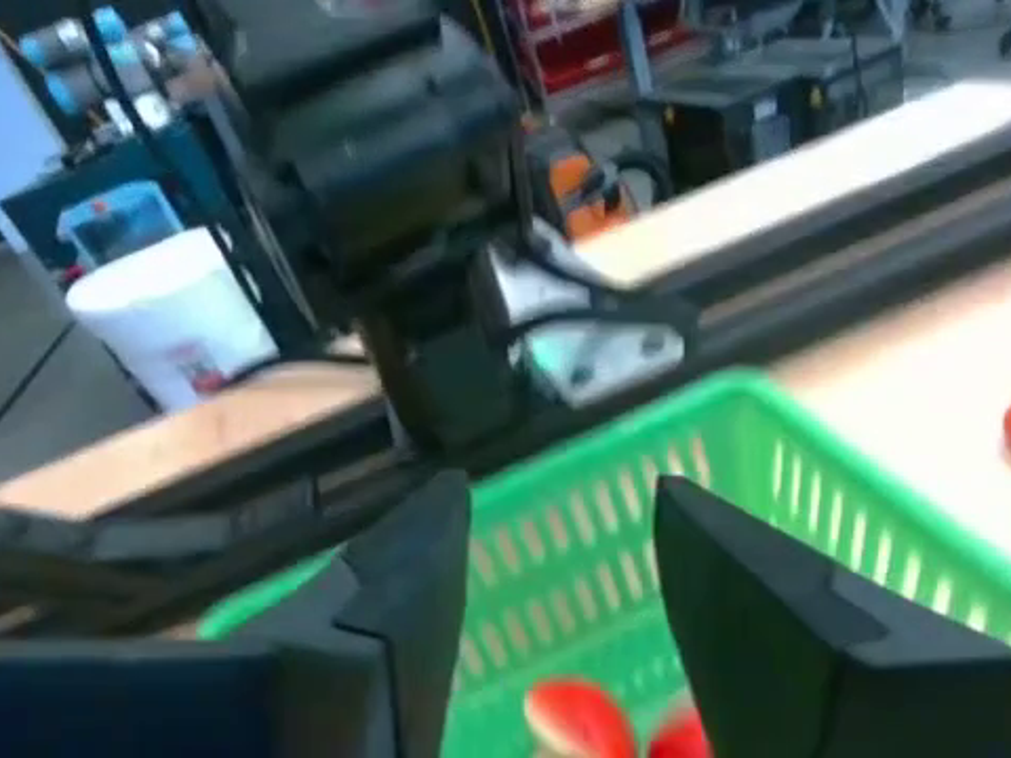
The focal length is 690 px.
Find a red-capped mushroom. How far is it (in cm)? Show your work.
Location: (576, 719)
Edge pixels: (527, 719), (626, 719)
Span in the image = 626 − 527 = 99 px
True span ≈ 2.1 cm
Depth = focal length × true span / span in the image = 690 × 2.1 / 99 = 14.6 cm
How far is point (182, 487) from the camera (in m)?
0.28
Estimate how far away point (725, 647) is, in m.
0.08
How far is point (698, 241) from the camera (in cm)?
36.7
